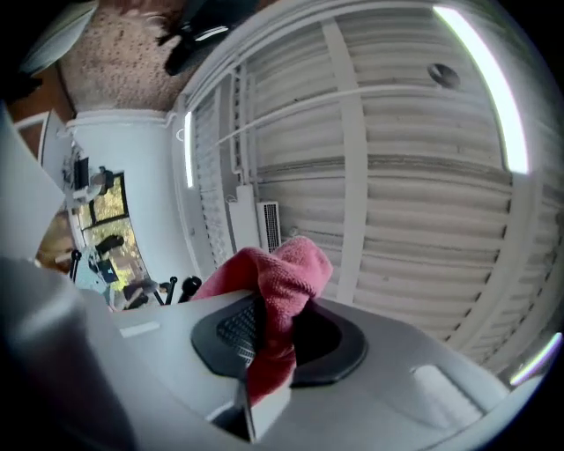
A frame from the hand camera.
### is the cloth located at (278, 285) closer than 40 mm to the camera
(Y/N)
N

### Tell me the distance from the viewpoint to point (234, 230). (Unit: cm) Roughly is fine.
about 175 cm

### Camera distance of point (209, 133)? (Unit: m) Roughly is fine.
about 2.25 m

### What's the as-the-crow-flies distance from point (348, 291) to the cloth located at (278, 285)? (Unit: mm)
about 1335 mm

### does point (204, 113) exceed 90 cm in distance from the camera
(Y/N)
Y

